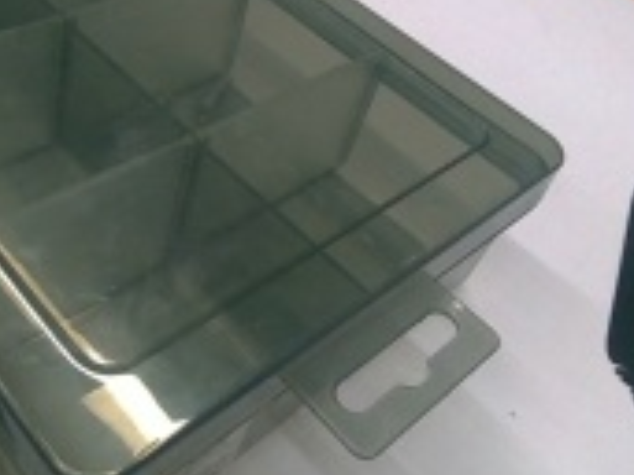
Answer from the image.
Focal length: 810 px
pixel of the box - (68, 128)
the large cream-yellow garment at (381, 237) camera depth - Can't see any large cream-yellow garment
